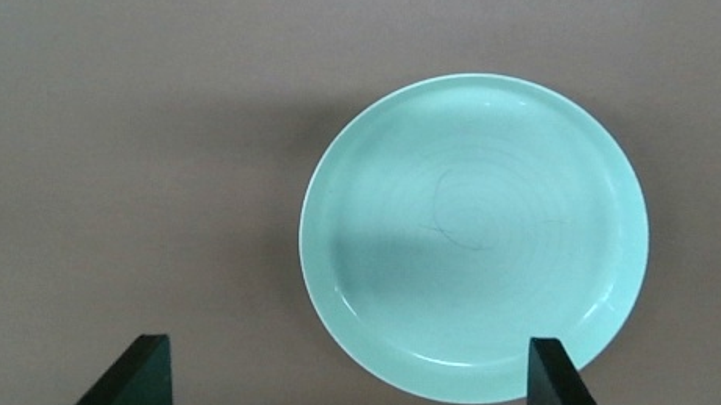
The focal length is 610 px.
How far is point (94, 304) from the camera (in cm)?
35.1
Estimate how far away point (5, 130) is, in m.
0.336
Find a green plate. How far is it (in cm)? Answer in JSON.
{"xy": [473, 213], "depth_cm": 33.1}
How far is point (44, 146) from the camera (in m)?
0.336
